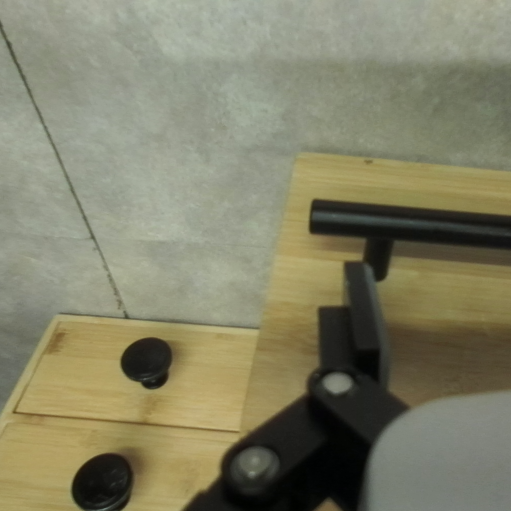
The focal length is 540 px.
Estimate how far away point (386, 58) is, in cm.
22.5
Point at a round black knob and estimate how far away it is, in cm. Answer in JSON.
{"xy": [147, 354], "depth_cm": 33.6}
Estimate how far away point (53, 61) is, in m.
0.243
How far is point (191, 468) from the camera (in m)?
0.309
